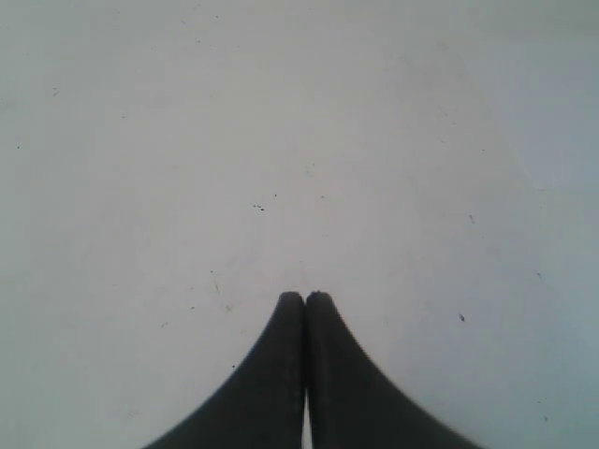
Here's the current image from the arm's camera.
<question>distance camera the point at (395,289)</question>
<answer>Maybe 9.9 inches.</answer>
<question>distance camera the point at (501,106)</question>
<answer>Maybe 14.7 inches.</answer>
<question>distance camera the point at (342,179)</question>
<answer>Maybe 12.4 inches.</answer>
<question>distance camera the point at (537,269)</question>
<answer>Maybe 10.2 inches.</answer>
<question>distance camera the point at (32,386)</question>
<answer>Maybe 8.5 inches.</answer>
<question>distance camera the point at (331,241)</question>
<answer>Maybe 10.8 inches.</answer>
